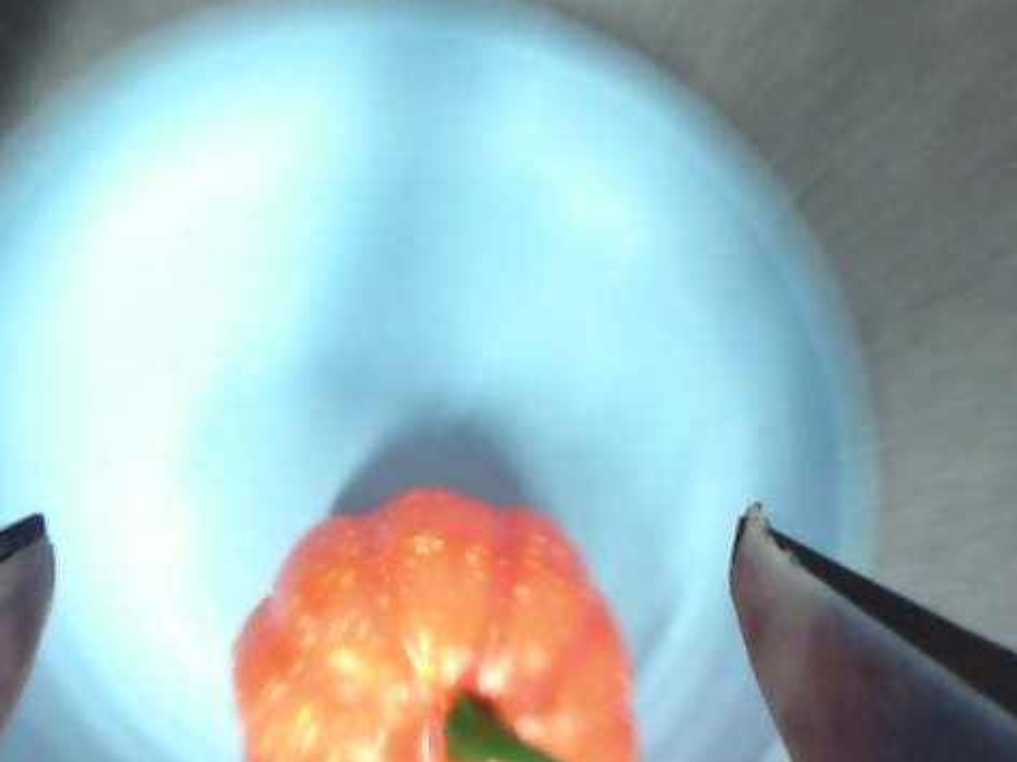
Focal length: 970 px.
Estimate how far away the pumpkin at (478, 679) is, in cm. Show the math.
True span: about 7.4 cm
Endpoints: (235, 679), (630, 679)
Span in pixels = 630 - 235 = 395 px
Depth = focal length * true span / span in pixels = 970 * 7.4 / 395 = 18.2 cm
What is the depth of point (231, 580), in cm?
22.5
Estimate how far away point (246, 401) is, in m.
0.22
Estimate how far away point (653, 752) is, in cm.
22.4
